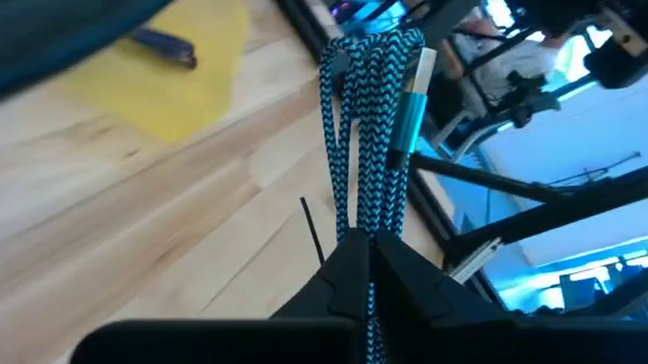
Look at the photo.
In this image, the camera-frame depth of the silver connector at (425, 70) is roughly 4.3 in.
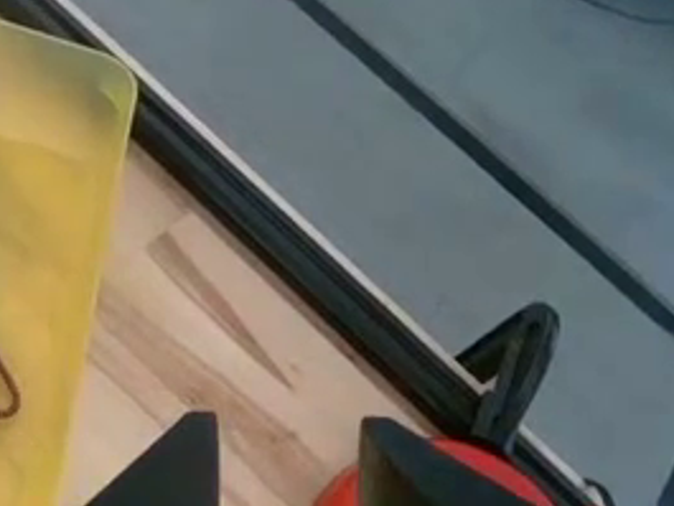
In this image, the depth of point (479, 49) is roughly 88.5 in.
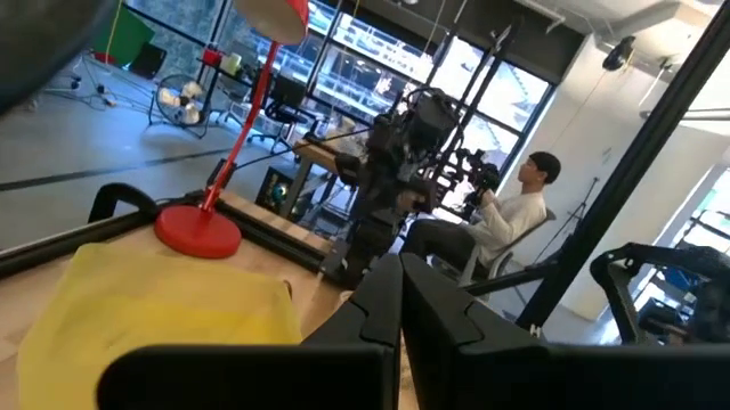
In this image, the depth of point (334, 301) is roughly 27.2 in.
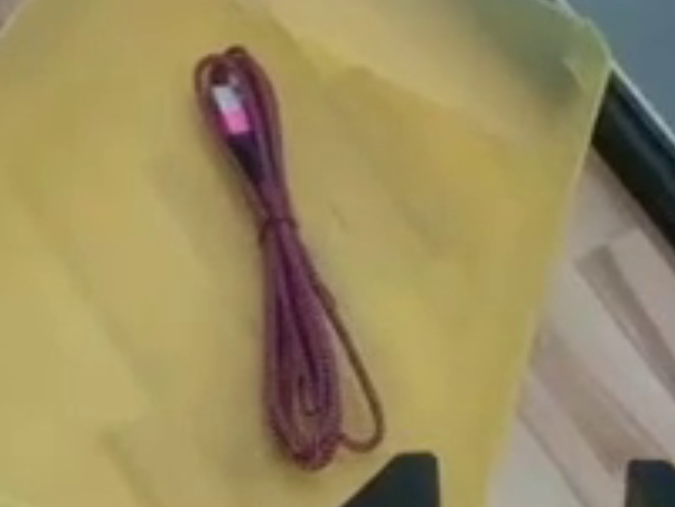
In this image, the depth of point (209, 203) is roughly 16.1 in.
